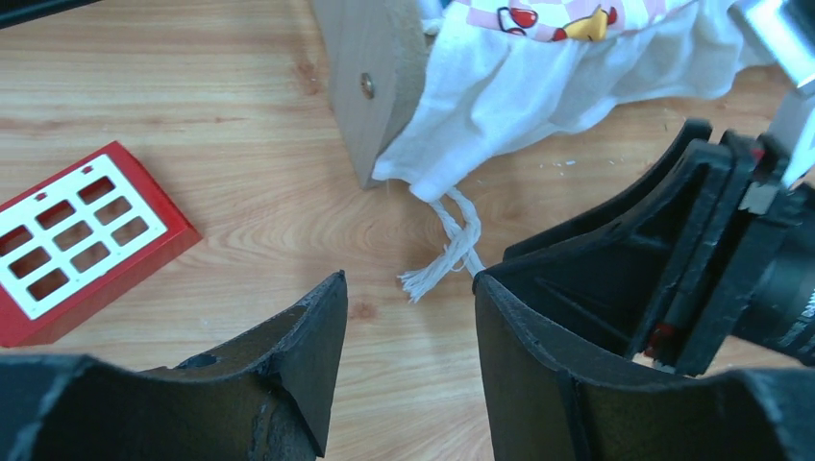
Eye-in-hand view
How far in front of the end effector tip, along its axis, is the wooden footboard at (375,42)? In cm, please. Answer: 8.7
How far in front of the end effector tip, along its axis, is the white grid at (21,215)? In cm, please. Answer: 5.6
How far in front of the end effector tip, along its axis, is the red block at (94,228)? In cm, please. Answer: 5.5
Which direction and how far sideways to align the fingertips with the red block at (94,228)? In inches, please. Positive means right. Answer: -6.5
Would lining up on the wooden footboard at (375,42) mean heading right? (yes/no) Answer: no
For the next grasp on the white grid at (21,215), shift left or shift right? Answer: left
